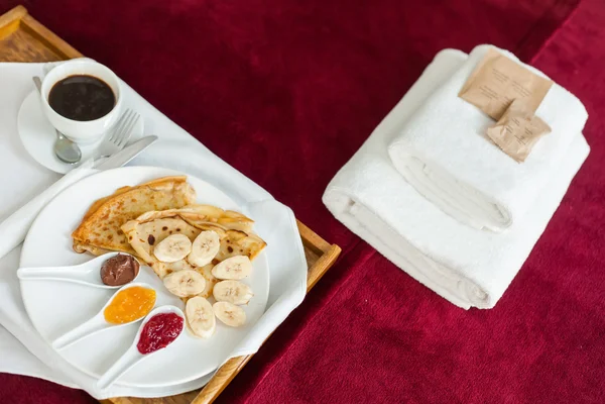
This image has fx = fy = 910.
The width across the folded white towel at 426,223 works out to 25 centimetres.
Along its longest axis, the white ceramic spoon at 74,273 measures 13 centimetres.
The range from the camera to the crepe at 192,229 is 101 centimetres.
